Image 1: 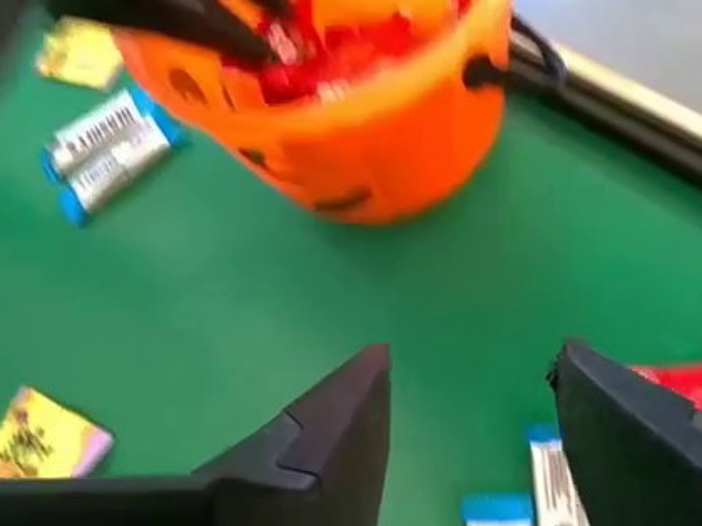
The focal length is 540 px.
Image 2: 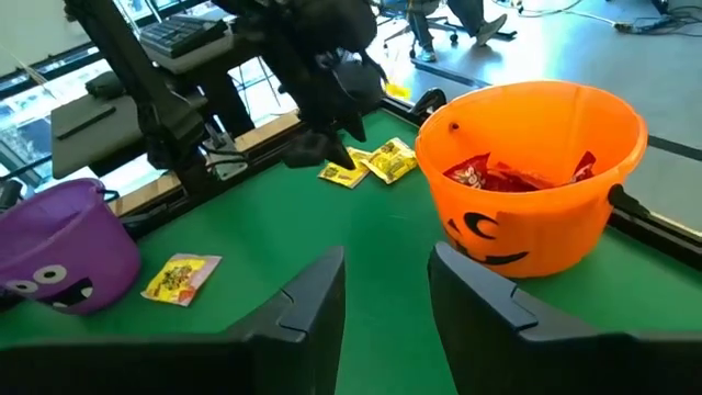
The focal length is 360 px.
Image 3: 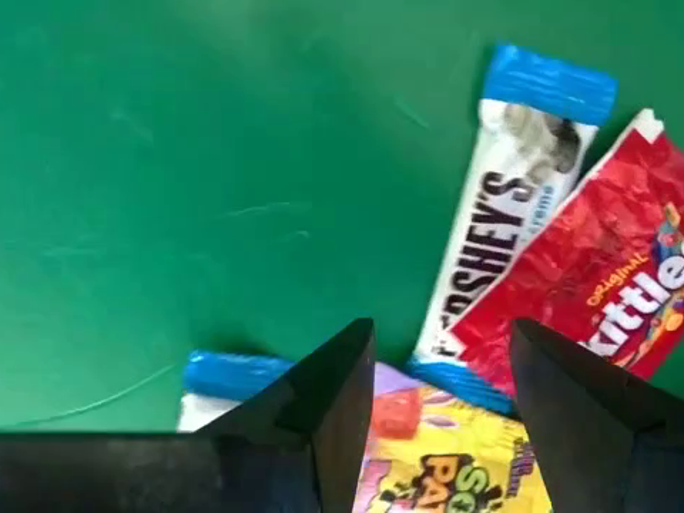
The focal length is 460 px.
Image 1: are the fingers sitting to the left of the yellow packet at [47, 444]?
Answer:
Nope
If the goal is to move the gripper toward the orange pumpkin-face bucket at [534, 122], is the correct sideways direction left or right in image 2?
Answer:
Right
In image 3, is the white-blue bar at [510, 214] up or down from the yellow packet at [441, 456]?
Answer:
Up
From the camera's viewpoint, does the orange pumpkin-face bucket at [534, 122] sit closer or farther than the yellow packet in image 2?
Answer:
Closer
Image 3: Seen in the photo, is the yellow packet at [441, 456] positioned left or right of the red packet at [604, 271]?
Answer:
Left
